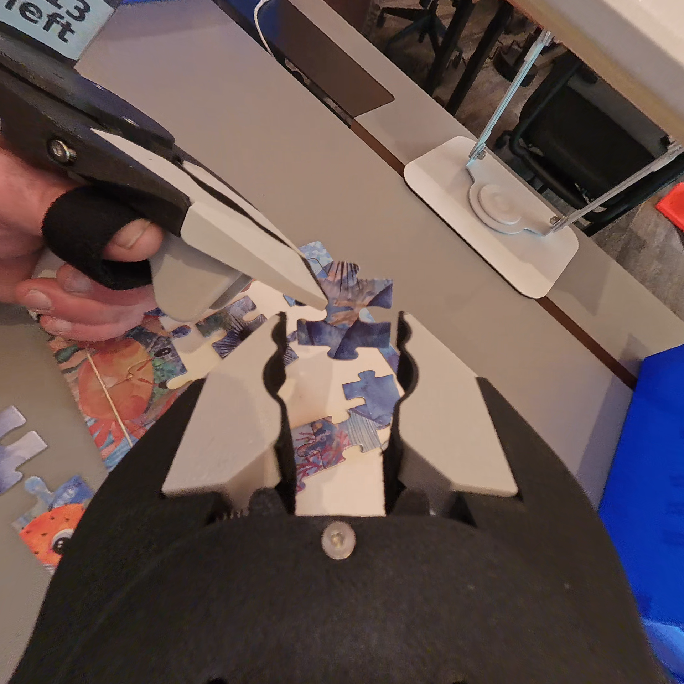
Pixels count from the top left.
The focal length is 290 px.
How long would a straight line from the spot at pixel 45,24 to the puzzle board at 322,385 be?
8.8 inches
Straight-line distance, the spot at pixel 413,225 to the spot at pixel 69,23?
11.0 inches
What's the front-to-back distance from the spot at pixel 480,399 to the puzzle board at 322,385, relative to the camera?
5.7 inches
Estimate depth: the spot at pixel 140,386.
7.7 inches
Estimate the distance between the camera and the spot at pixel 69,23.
4.7 inches
